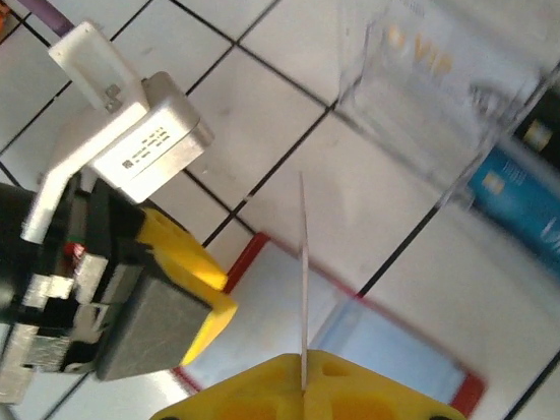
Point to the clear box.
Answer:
(455, 111)

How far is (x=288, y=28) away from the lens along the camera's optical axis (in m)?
0.313

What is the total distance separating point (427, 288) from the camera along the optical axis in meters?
0.231

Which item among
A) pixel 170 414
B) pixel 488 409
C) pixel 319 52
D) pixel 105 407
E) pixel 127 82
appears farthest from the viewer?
pixel 319 52

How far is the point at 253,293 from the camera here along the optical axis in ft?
0.807

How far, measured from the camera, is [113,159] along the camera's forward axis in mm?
142

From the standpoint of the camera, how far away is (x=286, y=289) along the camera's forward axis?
241mm

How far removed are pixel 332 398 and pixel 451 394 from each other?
178 millimetres

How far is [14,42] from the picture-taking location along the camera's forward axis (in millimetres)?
381

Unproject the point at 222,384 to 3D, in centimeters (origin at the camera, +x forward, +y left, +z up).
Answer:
(7.4, 1.1, -3.3)

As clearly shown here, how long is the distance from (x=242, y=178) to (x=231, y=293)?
0.080 metres

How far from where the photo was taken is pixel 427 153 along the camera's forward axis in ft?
0.838

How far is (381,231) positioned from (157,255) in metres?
0.137

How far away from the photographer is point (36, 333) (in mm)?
138

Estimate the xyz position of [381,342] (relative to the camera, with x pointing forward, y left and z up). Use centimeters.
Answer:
(22.5, -5.8, -7.6)

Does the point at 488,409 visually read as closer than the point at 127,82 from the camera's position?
No

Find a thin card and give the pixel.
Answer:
[305, 294]

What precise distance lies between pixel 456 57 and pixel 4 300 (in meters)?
0.228

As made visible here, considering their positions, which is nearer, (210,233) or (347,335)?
(347,335)
